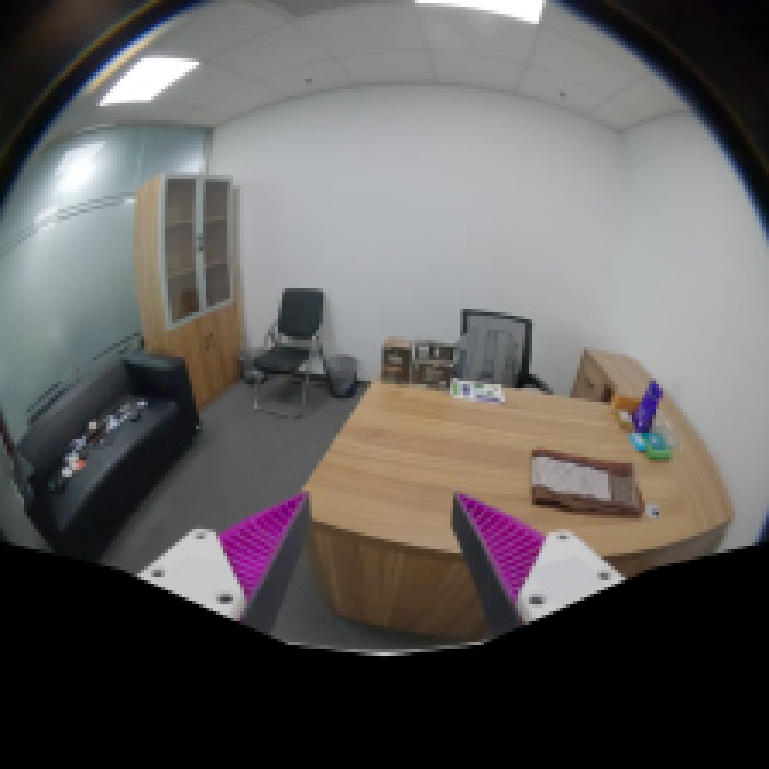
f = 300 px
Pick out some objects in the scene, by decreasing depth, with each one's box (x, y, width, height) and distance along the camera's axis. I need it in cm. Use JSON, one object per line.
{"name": "black trash bin", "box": [326, 357, 31, 41], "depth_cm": 230.0}
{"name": "black mesh office chair", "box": [254, 288, 69, 131], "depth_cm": 222.0}
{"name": "wooden cabinet", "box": [134, 175, 106, 234], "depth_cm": 149.9}
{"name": "wooden cabinet", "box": [570, 350, 48, 52], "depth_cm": 145.4}
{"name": "black mesh office chair", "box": [457, 309, 96, 86], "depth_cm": 145.4}
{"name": "colorful paper booklet", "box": [450, 378, 55, 24], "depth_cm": 107.2}
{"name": "cardboard box", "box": [412, 360, 41, 31], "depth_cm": 103.7}
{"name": "cardboard box", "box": [381, 336, 31, 48], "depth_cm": 102.9}
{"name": "cardboard box", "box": [415, 340, 42, 24], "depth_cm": 100.4}

